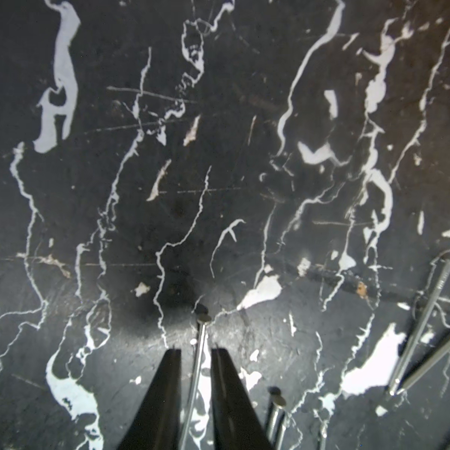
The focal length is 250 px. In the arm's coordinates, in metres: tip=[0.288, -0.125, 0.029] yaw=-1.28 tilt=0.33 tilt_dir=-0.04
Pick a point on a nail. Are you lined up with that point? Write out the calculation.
Nail: at (405, 358)
Going straight down, the gripper lands at: (193, 329)
Offset right in the picture ≈ 0.107 m
Offset up in the picture ≈ -0.019 m
Picture right, in the arm's axes = (cos(yaw), sin(yaw)) = (cos(-1.28), sin(-1.28)) = (0.287, -0.958)
Picture up, in the arm's axes = (-sin(yaw), cos(yaw)) = (0.958, 0.287)
Move = offset right × picture right + offset up × picture up = 0.107 × (0.287, -0.958) + (-0.019) × (0.958, 0.287) = (0.013, -0.108) m
Goal = tip + move = (0.288, -0.125) + (0.013, -0.108) = (0.301, -0.233) m
Distance to move = √(0.013² + (-0.108)²) = 0.109 m
Lined up (within 0.02 m)? 0.109 ≥ 0.02, so no
